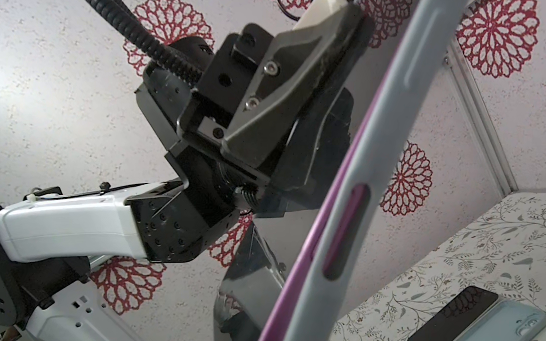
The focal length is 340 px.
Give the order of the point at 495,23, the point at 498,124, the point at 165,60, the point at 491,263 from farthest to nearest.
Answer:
1. the point at 498,124
2. the point at 495,23
3. the point at 491,263
4. the point at 165,60

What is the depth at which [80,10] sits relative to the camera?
0.72 meters

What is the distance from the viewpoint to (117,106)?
0.72 m

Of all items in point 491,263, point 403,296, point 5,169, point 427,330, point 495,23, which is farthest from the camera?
point 5,169

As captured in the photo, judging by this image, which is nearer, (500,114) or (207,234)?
(207,234)

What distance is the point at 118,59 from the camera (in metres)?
0.73

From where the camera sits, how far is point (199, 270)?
72.9cm

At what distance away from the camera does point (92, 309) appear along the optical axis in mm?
412

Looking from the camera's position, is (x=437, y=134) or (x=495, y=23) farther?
(x=437, y=134)

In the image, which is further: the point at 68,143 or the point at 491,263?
the point at 68,143

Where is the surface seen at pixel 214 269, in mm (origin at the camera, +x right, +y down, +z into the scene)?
(-122, 202, 732)

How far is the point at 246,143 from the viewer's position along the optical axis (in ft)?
0.55

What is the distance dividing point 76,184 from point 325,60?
0.70 metres

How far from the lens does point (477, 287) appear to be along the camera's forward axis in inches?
19.30

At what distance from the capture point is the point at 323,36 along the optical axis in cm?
14.7

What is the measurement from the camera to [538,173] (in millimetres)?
690

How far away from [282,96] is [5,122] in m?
0.74

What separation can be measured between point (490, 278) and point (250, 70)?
1.773 ft

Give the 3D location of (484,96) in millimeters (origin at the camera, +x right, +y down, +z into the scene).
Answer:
(503, -165, 758)

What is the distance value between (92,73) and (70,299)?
45.2 centimetres

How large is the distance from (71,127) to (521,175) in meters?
0.98

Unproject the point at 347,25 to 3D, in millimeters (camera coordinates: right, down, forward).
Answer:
(29, -50, 129)

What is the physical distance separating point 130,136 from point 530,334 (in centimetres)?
74.0
